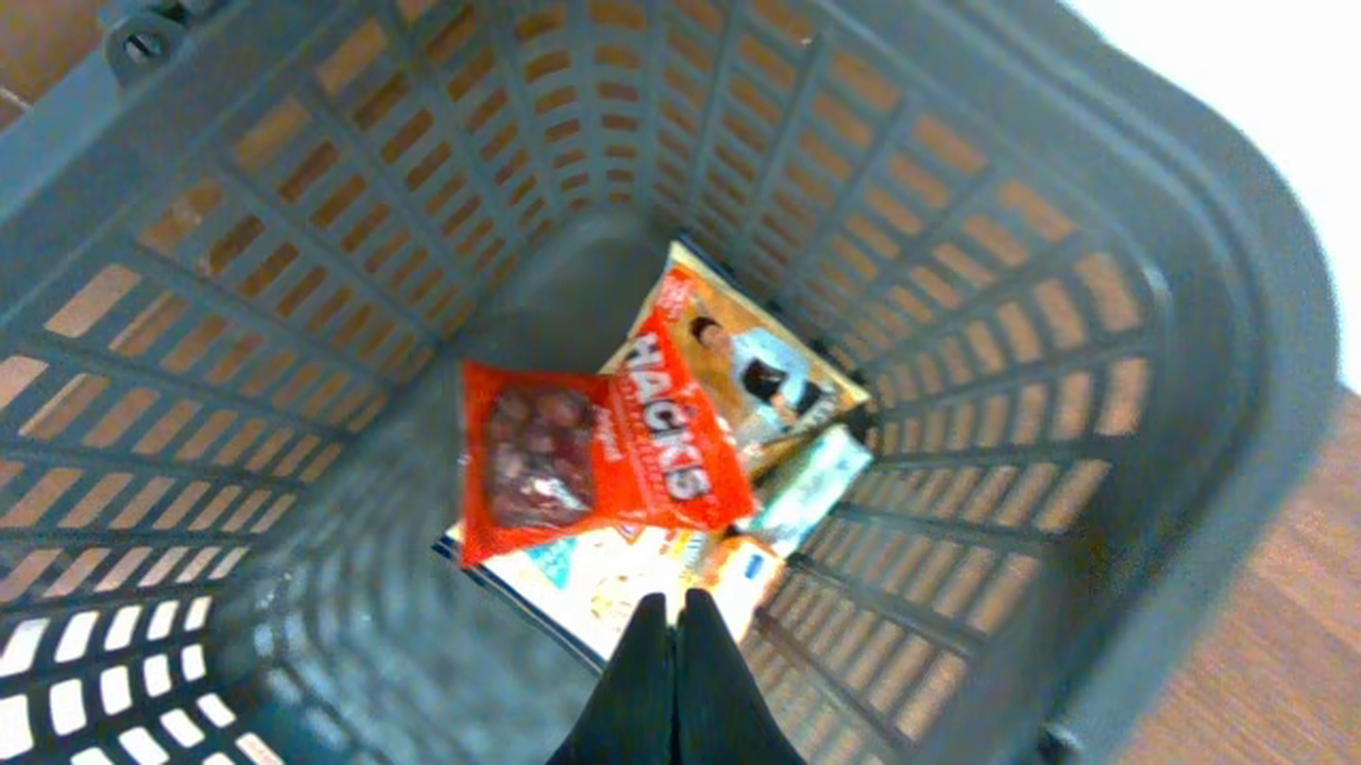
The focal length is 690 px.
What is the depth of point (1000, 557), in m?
0.21
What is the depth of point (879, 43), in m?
0.22
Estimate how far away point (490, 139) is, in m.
0.30
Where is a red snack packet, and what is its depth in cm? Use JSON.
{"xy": [598, 449], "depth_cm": 34.7}
